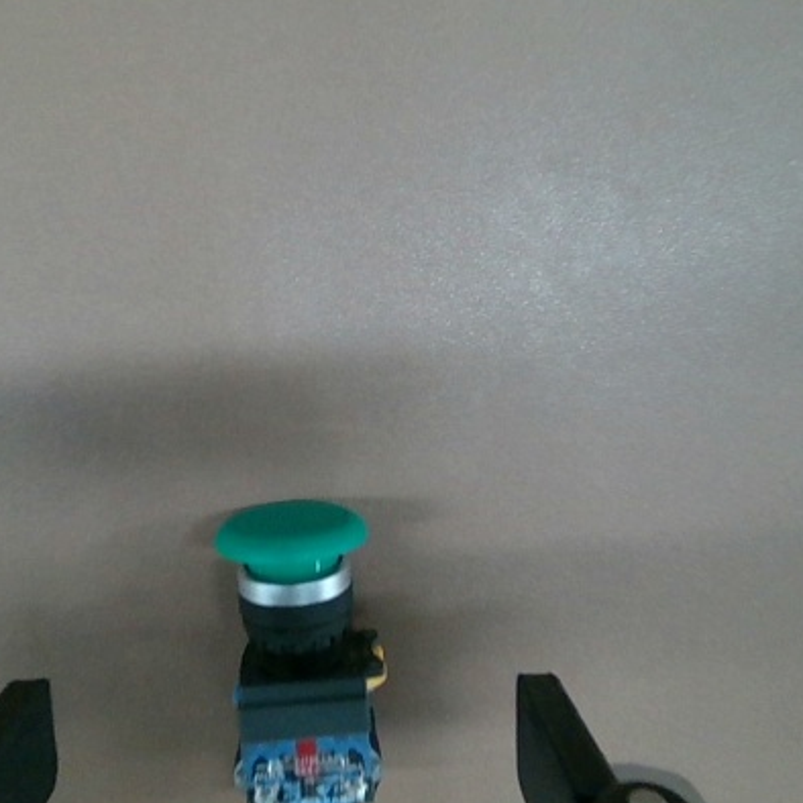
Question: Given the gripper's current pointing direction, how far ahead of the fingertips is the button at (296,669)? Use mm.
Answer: 36 mm more.

